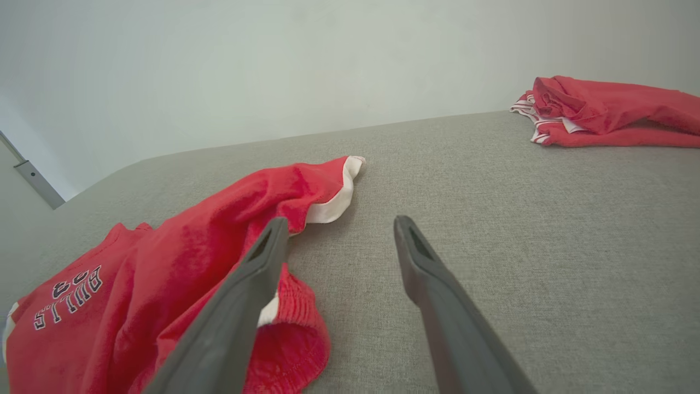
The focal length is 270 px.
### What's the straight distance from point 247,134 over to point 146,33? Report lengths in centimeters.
~31.0 cm

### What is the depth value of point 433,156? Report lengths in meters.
~0.309 m

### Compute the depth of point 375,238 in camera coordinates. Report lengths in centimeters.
~22.0 cm

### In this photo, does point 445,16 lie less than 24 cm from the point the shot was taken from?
No

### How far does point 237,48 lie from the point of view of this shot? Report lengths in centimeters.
~59.0 cm

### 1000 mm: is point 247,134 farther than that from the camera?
No

